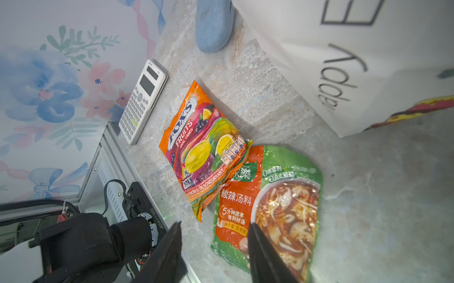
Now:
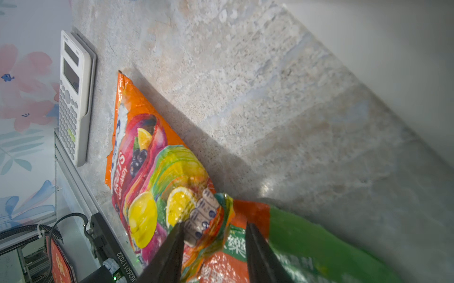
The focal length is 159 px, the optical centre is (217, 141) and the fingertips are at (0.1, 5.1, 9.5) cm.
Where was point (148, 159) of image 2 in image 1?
[208, 124]
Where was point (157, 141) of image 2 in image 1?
[215, 115]
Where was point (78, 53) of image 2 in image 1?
[159, 72]
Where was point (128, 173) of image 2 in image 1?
[193, 131]
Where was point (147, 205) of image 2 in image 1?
[205, 146]
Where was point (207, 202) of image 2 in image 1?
[239, 140]
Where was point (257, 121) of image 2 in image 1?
[262, 110]
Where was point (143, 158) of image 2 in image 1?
[205, 123]
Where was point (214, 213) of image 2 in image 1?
[242, 145]
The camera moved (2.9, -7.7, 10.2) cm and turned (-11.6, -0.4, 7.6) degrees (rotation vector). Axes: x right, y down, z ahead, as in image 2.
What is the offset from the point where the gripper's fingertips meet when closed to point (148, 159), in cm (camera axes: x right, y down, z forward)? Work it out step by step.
Same point in image 1: (208, 124)
Lens distortion: small
With the camera's turn undone = (208, 124) rotated by (11.6, 0.4, -7.6) degrees = (204, 92)
Disparity in y = 92 - 159 = -67 px
Pixels from centre = 92 - 141 = -49 px
Depth = (focal length · move down - pixels from centre · move ahead) / disparity = (159 · (-7.7) - (-49) · 10.2) / (-67) = (-1224.3 - (-499.8)) / (-67) = -724.5 / (-67) = 10.8 cm
Right of the camera = (x - centre x) · depth / focal length = (148 - 217) · 10.8 / 159 = -4.7 cm
Down from the camera = (y - centre y) · depth / focal length = (159 - 141) · 10.8 / 159 = 1.2 cm
From the fingertips = (right, down, depth) - fingertips = (-4.7, 1.2, 10.8) - (0.1, 5.1, 9.5) = (-4.8, -3.9, 1.3) cm
Is that point where the fingertips would close? no
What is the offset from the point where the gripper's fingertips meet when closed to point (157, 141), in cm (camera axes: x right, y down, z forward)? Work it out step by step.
Same point in image 1: (215, 115)
Lens distortion: small
With the camera's turn undone = (215, 115) rotated by (11.6, 0.4, -7.6) degrees = (210, 81)
Disparity in y = 81 - 141 = -60 px
Pixels from centre = 81 - 141 = -60 px
Depth = (focal length · move down - pixels from centre · move ahead) / disparity = (159 · (-7.7) - (-60) · 10.2) / (-60) = (-1224.3 - (-612)) / (-60) = -612.3 / (-60) = 10.2 cm
Right of the camera = (x - centre x) · depth / focal length = (157 - 217) · 10.2 / 159 = -3.8 cm
Down from the camera = (y - centre y) · depth / focal length = (141 - 141) · 10.2 / 159 = 0.0 cm
From the fingertips = (right, down, depth) - fingertips = (-3.8, 0.0, 10.2) - (0.1, 5.1, 9.5) = (-3.9, -5.1, 0.7) cm
Is that point where the fingertips would close? no
